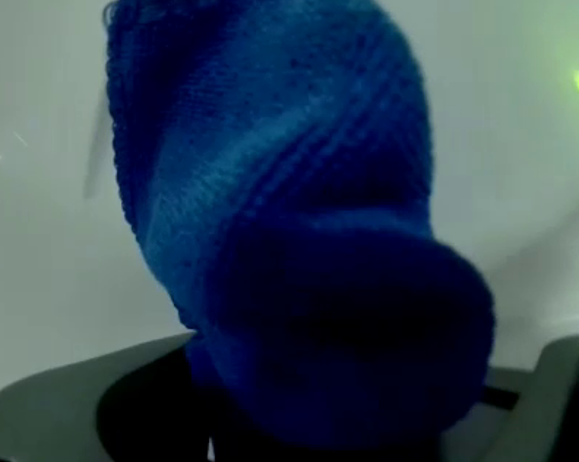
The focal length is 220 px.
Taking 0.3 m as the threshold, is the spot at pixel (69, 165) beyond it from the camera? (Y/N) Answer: N
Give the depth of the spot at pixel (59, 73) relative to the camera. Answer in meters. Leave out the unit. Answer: 0.143
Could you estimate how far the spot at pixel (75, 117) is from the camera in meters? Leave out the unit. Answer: 0.164
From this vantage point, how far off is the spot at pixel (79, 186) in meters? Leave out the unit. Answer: 0.172
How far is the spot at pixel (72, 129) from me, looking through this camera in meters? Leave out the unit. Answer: 0.162
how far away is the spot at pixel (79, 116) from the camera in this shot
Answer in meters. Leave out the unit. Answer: 0.169
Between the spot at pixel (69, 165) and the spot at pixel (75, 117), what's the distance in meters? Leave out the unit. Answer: 0.065
